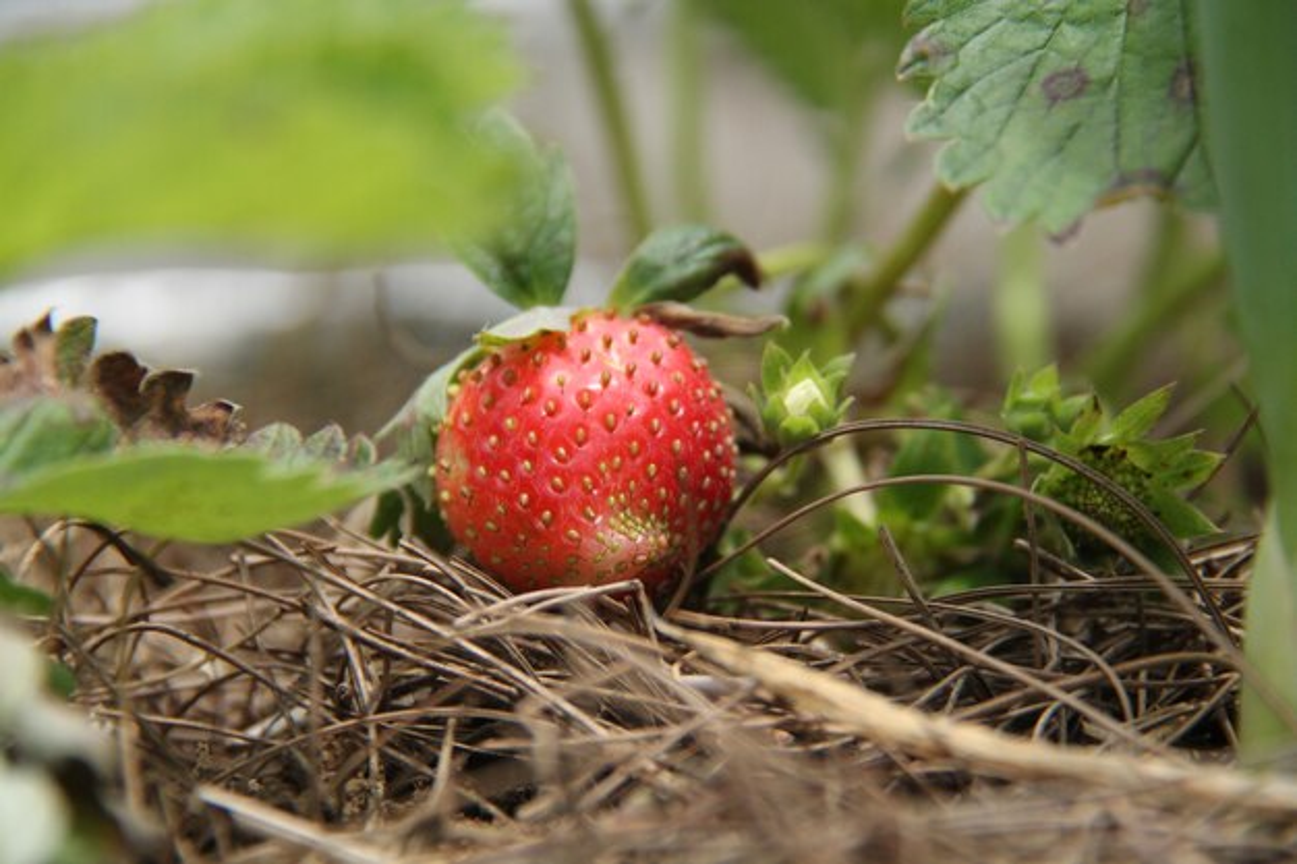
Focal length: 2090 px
is the green leaf at (529, 224) further away than 100 millimeters from cam
Answer in JSON.
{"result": true}
Depth to the red strawberry at (587, 456), please. Answer in millimetres. Answer in JSON.
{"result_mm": 196}
Given 300 millimeters, is the small green bud at (800, 394) nearer the camera than that? Answer in JSON.
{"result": true}
Between the red strawberry at (587, 456) and the small green bud at (800, 394), what's the distance? Answer in millimetres. Answer in JSON.
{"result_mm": 23}
